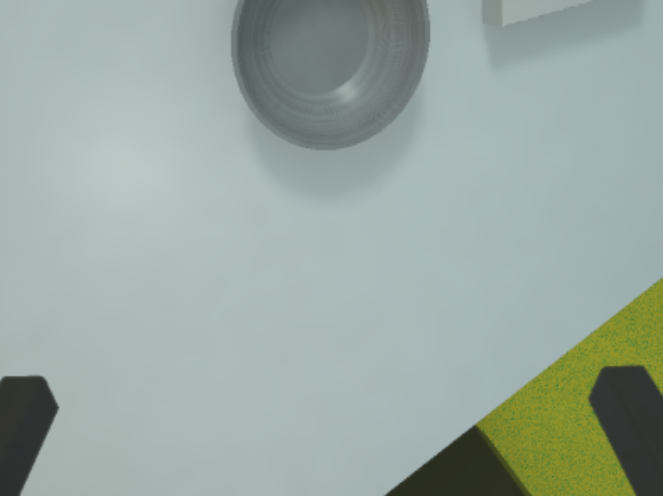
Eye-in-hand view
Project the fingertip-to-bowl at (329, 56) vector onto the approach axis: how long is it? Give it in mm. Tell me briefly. 272 millimetres more.
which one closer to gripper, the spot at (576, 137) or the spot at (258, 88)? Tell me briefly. Closer one's the spot at (258, 88).
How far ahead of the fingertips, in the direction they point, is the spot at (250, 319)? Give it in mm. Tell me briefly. Approximately 238 millimetres.
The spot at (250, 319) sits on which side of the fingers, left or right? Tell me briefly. Left, I think.
